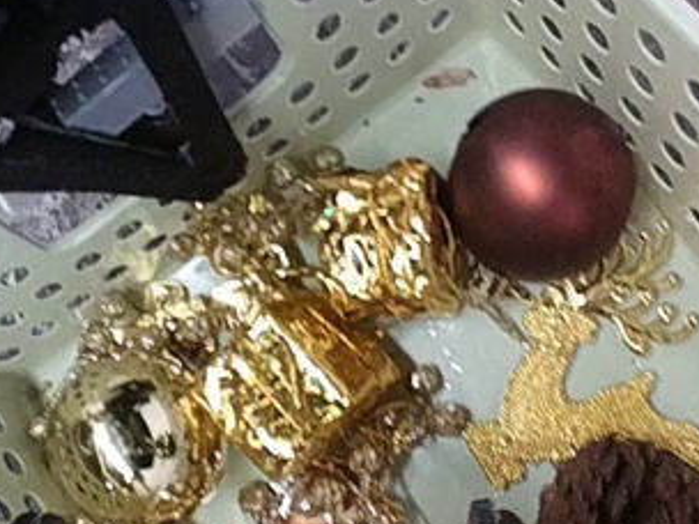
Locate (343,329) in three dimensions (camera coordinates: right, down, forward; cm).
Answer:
(-0.1, 1.7, 19.8)

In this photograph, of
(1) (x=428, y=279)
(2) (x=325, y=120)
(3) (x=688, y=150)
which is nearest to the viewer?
(3) (x=688, y=150)

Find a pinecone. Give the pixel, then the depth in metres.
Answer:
[628,504], 0.191 metres

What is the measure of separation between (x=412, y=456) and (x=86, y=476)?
0.287 ft

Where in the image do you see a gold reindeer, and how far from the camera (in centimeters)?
(550, 412), 20.8 centimeters

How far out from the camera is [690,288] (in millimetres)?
209

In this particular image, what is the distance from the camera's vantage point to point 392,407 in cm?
20.6

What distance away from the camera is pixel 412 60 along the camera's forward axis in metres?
0.222

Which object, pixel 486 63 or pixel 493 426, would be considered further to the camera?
pixel 486 63

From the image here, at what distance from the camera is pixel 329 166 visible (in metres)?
0.229

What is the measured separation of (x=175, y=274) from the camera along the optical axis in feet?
0.714

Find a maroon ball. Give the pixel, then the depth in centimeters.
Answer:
(541,182), 17.8 centimeters

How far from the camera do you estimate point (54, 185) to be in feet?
0.492

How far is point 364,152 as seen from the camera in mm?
232

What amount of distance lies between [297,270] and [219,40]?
0.064 meters

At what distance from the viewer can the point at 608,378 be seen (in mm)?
208

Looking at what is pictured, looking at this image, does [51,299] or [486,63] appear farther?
[486,63]

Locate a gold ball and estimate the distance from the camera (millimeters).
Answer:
(129, 435), 198 millimeters

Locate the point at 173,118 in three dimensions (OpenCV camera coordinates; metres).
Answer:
(-0.036, -0.029, 0.158)

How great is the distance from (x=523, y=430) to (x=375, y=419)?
0.040 meters

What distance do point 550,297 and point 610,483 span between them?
0.053 meters
